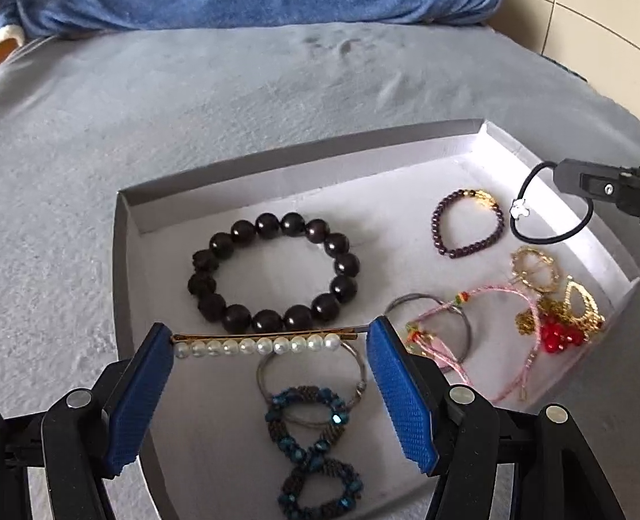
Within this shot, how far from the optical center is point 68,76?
1.279ft

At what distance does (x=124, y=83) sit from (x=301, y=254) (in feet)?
1.195

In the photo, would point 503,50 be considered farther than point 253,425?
Yes

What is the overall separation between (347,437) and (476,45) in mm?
842

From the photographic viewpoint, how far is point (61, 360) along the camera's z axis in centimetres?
13.9

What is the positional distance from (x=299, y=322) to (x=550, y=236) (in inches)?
8.07

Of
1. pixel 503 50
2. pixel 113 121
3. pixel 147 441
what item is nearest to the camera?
pixel 147 441

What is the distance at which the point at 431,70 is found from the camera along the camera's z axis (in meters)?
0.464

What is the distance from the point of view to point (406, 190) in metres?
0.246

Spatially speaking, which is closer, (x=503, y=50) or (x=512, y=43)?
(x=503, y=50)

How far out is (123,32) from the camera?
572mm

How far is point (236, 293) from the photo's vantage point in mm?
180

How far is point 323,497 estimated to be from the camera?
0.118m

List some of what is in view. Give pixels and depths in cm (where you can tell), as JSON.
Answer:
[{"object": "purple bead bracelet", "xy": [438, 227]}, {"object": "black hair tie", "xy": [550, 242]}, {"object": "shallow white tray", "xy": [301, 155], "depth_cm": 21.6}, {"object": "pink cord bracelet", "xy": [490, 296]}, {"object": "pearl hair pin", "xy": [255, 347], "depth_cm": 11.5}, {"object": "dark bead bracelet", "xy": [266, 224]}]

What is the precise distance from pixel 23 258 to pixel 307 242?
0.191 metres

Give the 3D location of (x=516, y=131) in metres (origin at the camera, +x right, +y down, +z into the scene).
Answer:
(0.241, -0.147, 0.358)

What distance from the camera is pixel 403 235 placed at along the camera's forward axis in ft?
0.715

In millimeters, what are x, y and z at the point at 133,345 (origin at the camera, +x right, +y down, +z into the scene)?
(-76, 37, 128)
